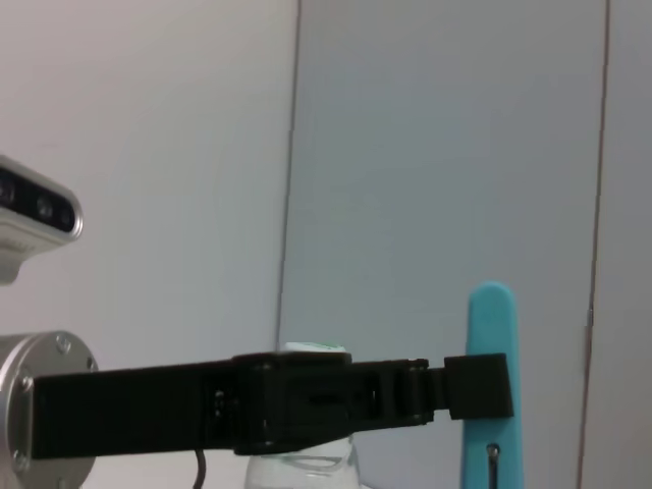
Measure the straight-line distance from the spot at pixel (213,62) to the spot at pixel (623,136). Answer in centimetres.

48.2

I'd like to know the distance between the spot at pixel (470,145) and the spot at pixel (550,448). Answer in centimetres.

27.6

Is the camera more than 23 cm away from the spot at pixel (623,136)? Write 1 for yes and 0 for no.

1

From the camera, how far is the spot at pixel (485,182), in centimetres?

56.8

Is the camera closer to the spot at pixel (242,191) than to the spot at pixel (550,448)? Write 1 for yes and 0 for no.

0

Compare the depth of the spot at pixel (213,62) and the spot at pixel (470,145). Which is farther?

spot at pixel (213,62)

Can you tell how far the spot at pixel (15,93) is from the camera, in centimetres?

63.3

